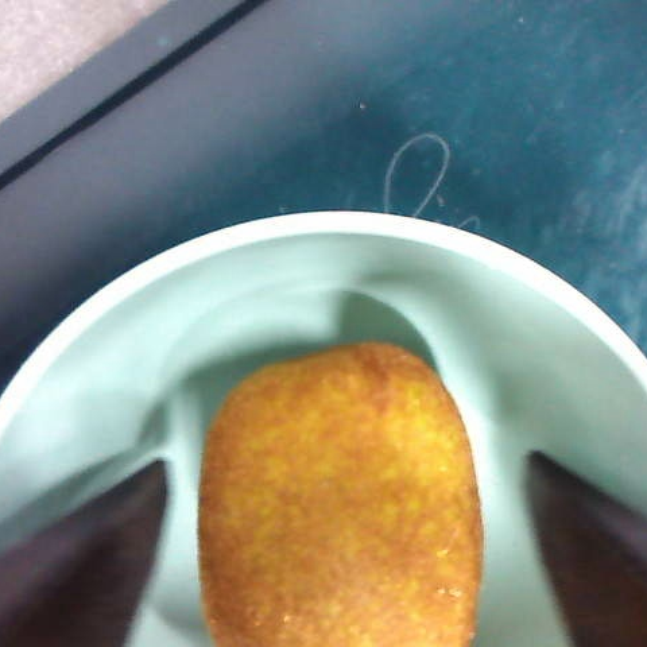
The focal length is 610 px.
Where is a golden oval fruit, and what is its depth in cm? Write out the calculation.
Location: (340, 498)
Opposite edges: (200, 494), (477, 494)
Apparent size = 477 − 200 = 277 px
Real size ≈ 5.1 cm
Depth = focal length × real size ÷ apparent size = 610 × 5.1 ÷ 277 = 11.2 cm
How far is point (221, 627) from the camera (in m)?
0.110
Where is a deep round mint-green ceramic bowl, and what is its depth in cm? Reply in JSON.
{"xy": [589, 391], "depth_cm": 10.9}
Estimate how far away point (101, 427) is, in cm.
11.9
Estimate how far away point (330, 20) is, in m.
0.145
